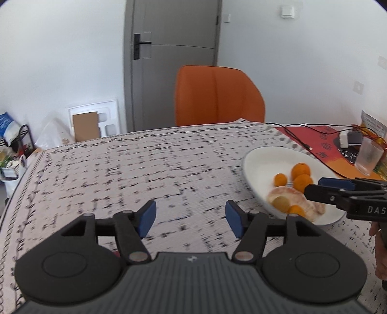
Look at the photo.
(1) what depth is the plate near <263, 159> at
I need it in centimeters. Answer in JSON.
Solution: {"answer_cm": 32.4}
(2) what depth is the white charger near <346, 140> at
I need it in centimeters. Answer in JSON.
Solution: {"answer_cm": 47.9}
(3) what depth is the orange chair near <217, 94> at
I need it in centimeters. Answer in JSON.
Solution: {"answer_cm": 77.9}
(4) what depth is the surface at <262, 209> at
I need it in centimeters. Answer in JSON.
Solution: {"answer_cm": 25.1}
(5) what depth is the surface at <146, 24> at
I need it in centimeters. Answer in JSON.
Solution: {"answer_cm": 115.6}
(6) what depth is the surface at <151, 108> at
I need it in centimeters. Answer in JSON.
Solution: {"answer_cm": 158.9}
